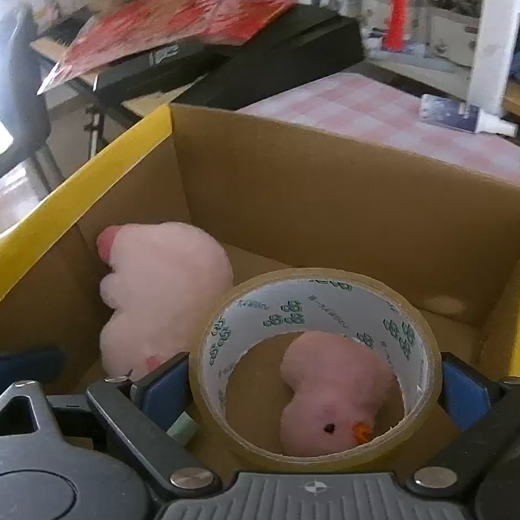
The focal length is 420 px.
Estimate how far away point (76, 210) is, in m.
0.195
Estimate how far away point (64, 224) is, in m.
0.189
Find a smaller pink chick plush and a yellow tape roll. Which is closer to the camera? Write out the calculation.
Smaller pink chick plush: pixel (341, 382), depth ≈ 18.9 cm
Yellow tape roll: pixel (295, 300), depth ≈ 15.4 cm
Compare the depths: 15.4 < 18.9
Answer: yellow tape roll
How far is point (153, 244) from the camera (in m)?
0.210
